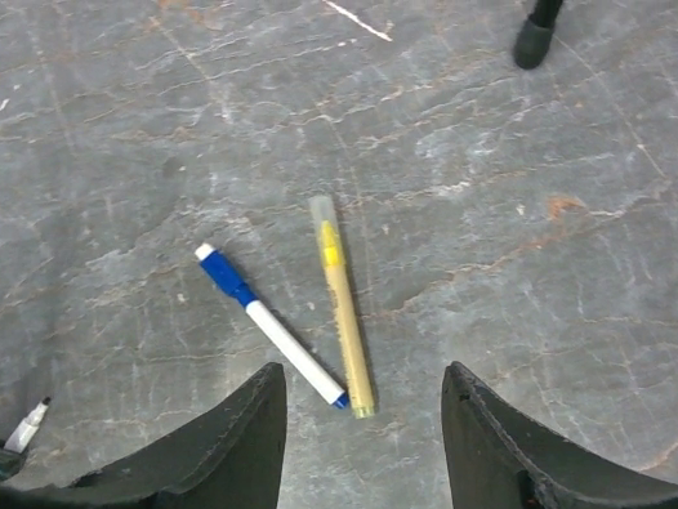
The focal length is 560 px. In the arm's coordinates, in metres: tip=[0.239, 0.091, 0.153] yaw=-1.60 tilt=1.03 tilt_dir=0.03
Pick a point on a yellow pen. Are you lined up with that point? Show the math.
Yellow pen: at (333, 257)
Where the gripper would land if it went straight down: (391, 380)
Error right in the picture ≈ -0.030 m
Error up in the picture ≈ 0.064 m
Picture right, in the arm's axes = (cos(yaw), sin(yaw)) = (cos(-1.60), sin(-1.60)) = (-0.029, -1.000)
Picture up, in the arm's axes = (-sin(yaw), cos(yaw)) = (1.000, -0.029)
Move = error right × picture right + error up × picture up = -0.030 × (-0.029, -1.000) + 0.064 × (1.000, -0.029) = (0.065, 0.028) m
New position = tip + move = (0.239, 0.091) + (0.065, 0.028) = (0.304, 0.119) m
Length of the move = √(0.065² + 0.028²) = 0.071 m
Lined up (within 0.02 m)? 0.071 ≥ 0.02, so no
